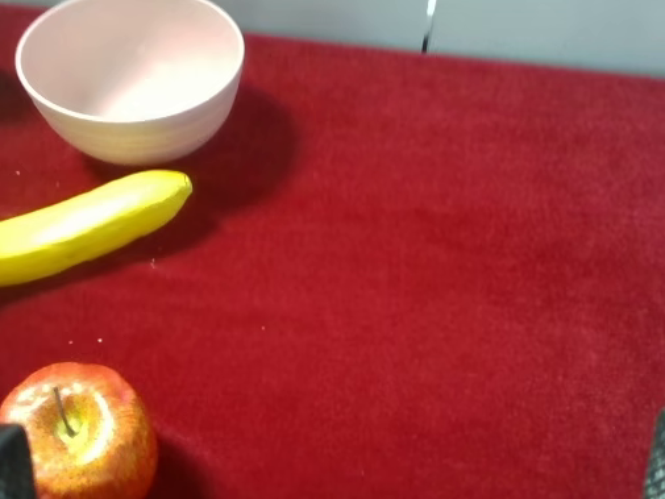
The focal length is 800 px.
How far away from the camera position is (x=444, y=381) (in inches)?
18.31

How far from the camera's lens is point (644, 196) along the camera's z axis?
1.874 ft

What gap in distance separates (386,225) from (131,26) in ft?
0.807

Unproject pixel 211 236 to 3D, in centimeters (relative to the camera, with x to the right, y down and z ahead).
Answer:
(-8.0, -0.9, 52.6)

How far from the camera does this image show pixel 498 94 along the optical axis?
0.638 metres

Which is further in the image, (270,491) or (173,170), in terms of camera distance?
(173,170)

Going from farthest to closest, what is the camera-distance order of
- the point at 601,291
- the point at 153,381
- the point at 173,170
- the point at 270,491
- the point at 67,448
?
the point at 173,170 → the point at 601,291 → the point at 153,381 → the point at 270,491 → the point at 67,448

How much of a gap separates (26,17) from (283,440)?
44.4 cm

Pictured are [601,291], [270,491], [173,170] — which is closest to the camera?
[270,491]

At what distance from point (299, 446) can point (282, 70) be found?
32.9 cm

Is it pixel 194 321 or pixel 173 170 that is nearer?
pixel 194 321

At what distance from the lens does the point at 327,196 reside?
556 mm

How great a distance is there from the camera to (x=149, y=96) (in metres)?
0.607

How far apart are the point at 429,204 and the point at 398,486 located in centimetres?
20.9

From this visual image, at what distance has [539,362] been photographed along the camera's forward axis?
1.564ft

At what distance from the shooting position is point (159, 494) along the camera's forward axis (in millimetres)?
412

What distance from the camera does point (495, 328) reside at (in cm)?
49.1

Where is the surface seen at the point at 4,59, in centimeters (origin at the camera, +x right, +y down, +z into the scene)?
(-25.8, -14.9, 63.7)

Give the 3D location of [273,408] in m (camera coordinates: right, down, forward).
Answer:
(-0.033, 0.089, 0.447)

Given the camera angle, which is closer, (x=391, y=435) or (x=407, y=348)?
(x=391, y=435)

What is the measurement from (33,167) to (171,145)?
0.112m

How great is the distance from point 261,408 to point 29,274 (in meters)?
0.168

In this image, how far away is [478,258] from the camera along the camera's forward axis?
1.726ft
